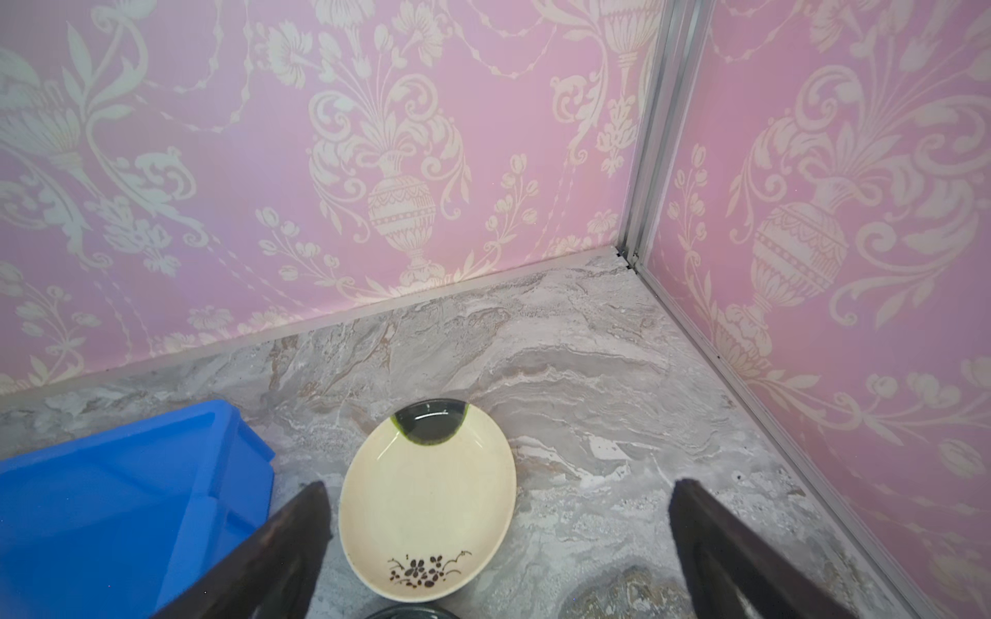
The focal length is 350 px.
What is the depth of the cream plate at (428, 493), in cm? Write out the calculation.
Physical span ≈ 15.0 cm
Opposite edges: (347, 473), (507, 527)
Span in the image = √((507 − 347)² + (527 − 473)²) = 169 px
Depth = focal length × physical span / span in the image = 350 × 15.0 / 169 = 31.1 cm
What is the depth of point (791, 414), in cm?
35.3
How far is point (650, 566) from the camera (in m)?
0.262
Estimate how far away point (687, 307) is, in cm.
47.2
